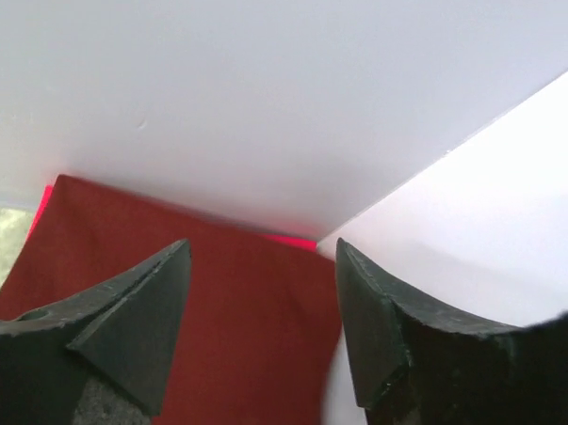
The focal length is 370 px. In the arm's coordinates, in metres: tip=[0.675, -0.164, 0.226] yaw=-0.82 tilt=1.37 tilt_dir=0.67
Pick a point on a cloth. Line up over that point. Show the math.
Cloth: pixel (259, 336)
Going straight down, the gripper lands at: (192, 317)
Gap right in the image ≈ 0.056 m
Gap up in the image ≈ -0.009 m
Image right, in the arm's axes = (cos(yaw), sin(yaw)) = (cos(-0.82), sin(-0.82)) = (0.682, -0.731)
Image up, in the arm's axes = (-sin(yaw), cos(yaw)) = (0.731, 0.682)
Move = gap right × image right + gap up × image up = 0.056 × (0.682, -0.731) + (-0.009) × (0.731, 0.682) = (0.032, -0.047) m
New position = tip + move = (0.675, -0.164) + (0.032, -0.047) = (0.707, -0.211) m
Distance to move = √(0.032² + (-0.047)²) = 0.057 m
Already lined up (within 0.02 m)? 0.057 ≥ 0.02, so no
